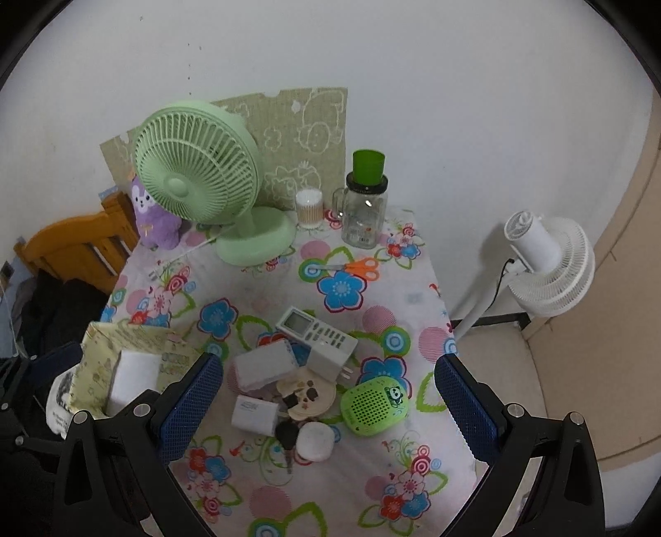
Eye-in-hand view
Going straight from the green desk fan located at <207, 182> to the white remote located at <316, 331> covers 257 millimetres.
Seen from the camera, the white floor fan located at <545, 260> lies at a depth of 449 millimetres.
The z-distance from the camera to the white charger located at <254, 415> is 283 millimetres.
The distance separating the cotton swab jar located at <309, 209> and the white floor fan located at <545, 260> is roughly 575 millimetres.
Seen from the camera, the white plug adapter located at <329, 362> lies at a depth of 313 millimetres.
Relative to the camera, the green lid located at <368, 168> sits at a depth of 365 millimetres.
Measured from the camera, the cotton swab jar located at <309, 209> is 492 millimetres away.
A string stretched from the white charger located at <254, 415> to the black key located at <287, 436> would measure 52 millimetres.
